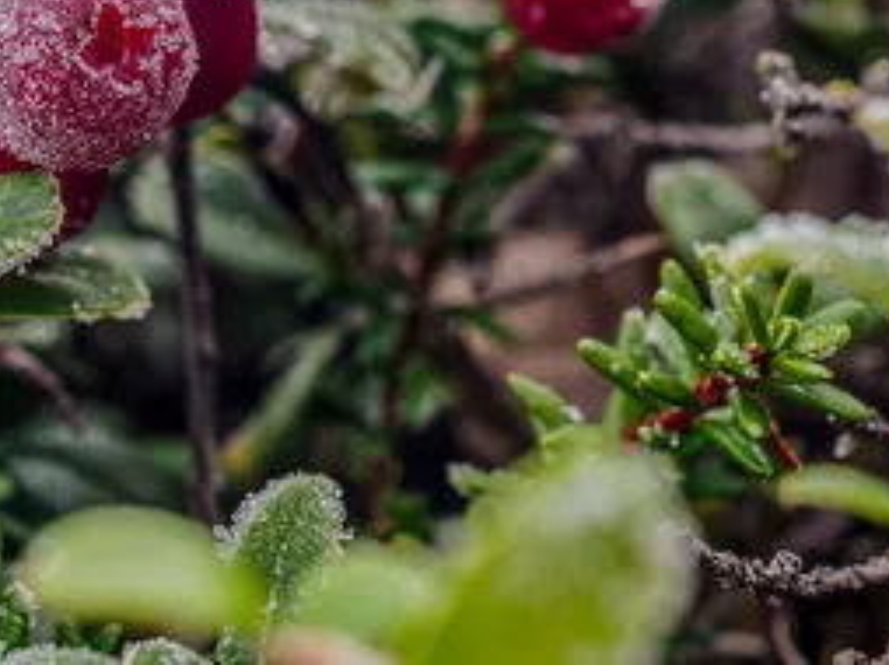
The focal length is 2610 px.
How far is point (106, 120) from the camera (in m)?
0.100
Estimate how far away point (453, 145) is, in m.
0.130
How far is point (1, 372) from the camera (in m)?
0.131
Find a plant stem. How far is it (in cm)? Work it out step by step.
Pixel: (197, 330)
Opposite edges: (180, 127), (211, 523)
Apparent span = sqrt((211 - 180)^2 + (523 - 127)^2) = 397 px
Actual span ≈ 1.8 cm
Distance = focal length * actual span / apparent span = 2610 * 1.8 / 397 = 11.8 cm
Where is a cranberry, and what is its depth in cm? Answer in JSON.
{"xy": [78, 57], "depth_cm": 9.9}
